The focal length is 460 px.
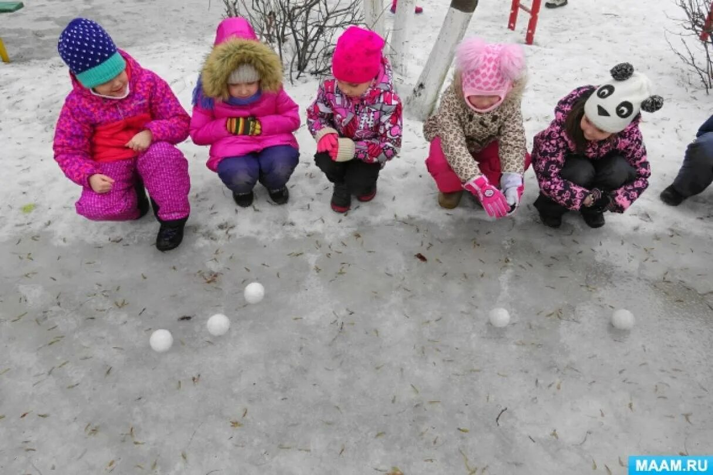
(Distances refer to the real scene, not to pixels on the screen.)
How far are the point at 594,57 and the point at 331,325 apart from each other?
218 inches

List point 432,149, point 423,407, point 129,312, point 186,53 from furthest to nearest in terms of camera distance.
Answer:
point 186,53 > point 432,149 > point 129,312 > point 423,407

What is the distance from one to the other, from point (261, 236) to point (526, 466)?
2233mm

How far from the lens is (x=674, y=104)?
500cm

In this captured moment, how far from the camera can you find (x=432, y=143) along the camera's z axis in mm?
3578

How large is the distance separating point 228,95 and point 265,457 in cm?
229

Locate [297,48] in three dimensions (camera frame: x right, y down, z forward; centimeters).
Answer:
(-69, -221, 537)

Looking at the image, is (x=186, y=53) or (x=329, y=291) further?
(x=186, y=53)

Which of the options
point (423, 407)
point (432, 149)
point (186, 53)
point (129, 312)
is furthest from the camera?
point (186, 53)

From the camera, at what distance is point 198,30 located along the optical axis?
6.96m

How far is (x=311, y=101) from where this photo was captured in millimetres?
5066

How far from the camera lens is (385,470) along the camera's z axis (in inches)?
84.3

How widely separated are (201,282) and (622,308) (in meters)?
2.72

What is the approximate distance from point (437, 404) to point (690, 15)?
6365 millimetres

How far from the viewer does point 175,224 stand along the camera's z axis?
3.21m

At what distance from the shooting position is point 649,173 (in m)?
3.20

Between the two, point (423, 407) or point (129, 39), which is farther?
point (129, 39)

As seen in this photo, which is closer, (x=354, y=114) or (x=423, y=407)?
(x=423, y=407)

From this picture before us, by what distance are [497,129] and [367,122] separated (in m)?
0.93

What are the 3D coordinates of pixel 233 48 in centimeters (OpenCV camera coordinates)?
(-79, -121, 295)

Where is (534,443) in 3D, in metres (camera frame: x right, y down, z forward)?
(0.87, 1.00, 2.24)

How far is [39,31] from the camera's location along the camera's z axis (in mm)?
6652

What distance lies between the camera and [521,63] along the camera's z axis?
111 inches
